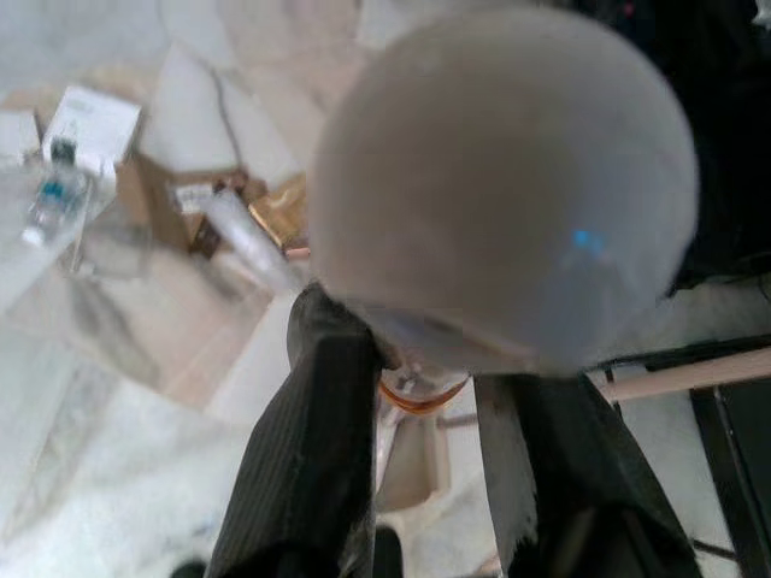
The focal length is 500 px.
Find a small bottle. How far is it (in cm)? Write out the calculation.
Position in the image: (65, 186)
Edges: (42, 245), (75, 151)
Apparent size = sqrt((75 - 42)**2 + (245 - 151)**2) = 100 px
Real size ~ 16.0 cm
Distance = focal length * real size / apparent size = 500 * 16.0 / 100 = 80.0 cm
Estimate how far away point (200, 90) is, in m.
0.930
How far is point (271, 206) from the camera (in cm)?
89.0
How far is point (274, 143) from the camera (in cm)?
95.8
